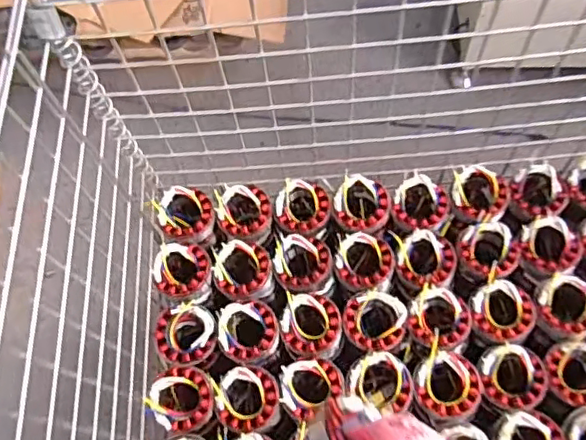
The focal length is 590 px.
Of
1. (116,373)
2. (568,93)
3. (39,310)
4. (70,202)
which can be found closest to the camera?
(39,310)

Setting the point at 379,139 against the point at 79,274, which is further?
the point at 379,139

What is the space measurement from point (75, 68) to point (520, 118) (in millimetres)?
576

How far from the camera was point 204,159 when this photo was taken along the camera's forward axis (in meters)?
0.851

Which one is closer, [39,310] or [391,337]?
[39,310]

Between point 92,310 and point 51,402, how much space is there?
127 mm

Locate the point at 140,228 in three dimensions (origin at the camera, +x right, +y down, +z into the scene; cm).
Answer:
(-21.5, 1.2, 82.7)

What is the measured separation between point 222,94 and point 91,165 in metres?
0.176

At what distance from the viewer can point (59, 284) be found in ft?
1.876

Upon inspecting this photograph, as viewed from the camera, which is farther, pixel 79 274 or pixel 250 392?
pixel 250 392

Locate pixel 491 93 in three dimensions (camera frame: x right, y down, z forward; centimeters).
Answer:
(25.6, -16.3, 75.6)

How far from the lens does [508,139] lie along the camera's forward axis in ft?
2.780

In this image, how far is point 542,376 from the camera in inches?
31.02

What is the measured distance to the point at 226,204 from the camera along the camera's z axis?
0.910 metres

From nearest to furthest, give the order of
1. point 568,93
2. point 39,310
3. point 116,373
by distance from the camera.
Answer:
point 39,310 → point 116,373 → point 568,93

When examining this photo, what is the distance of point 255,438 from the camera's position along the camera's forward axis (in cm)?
76.0

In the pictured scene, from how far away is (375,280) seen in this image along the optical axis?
0.854 metres

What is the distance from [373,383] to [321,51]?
45.4cm

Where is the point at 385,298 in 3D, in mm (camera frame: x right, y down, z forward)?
(131, 111, 829)

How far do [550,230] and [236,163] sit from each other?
0.472 metres

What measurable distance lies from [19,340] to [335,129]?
471 mm

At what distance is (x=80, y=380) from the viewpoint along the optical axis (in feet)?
1.982

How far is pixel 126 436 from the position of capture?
2.315ft
